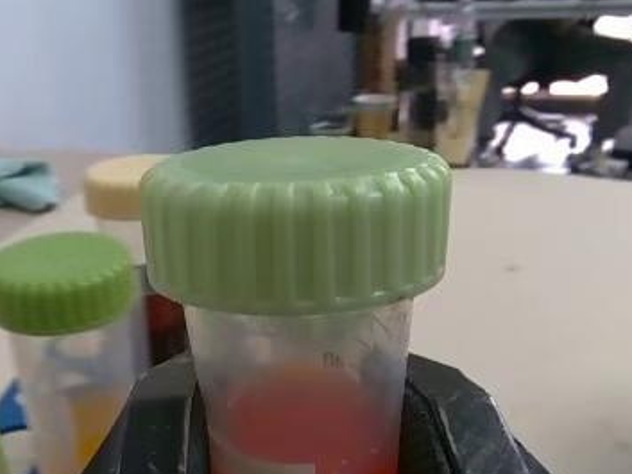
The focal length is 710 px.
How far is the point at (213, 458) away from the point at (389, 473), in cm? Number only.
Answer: 1.9
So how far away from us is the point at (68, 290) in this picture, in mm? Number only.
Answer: 144
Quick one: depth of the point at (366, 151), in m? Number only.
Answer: 0.078
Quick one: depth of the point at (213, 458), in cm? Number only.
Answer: 7.7
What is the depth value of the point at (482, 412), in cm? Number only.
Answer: 7.6
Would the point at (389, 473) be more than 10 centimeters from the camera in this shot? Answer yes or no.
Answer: No
